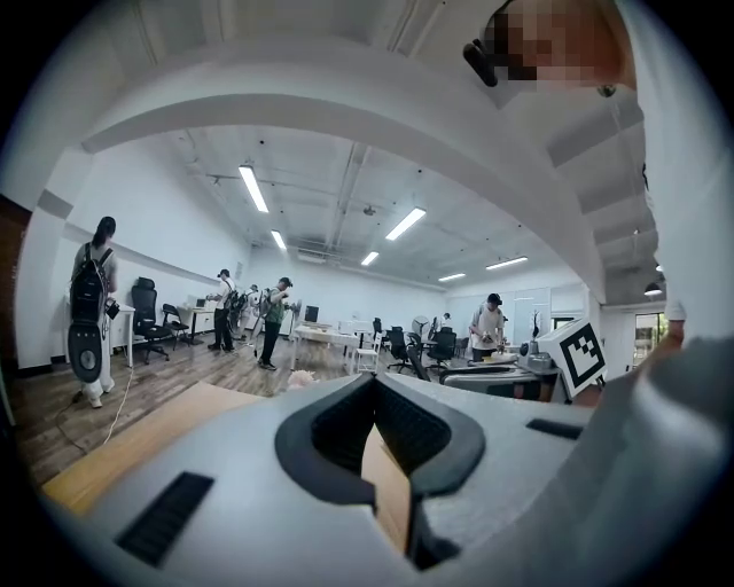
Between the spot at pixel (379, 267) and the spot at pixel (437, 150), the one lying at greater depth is the spot at pixel (379, 267).
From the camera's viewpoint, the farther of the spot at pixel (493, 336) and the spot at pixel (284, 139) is the spot at pixel (493, 336).
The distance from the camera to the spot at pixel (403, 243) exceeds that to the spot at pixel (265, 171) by 2.67 m.
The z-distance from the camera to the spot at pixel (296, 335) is 2.88 m.
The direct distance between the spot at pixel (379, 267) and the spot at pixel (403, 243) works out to 1.08 m.
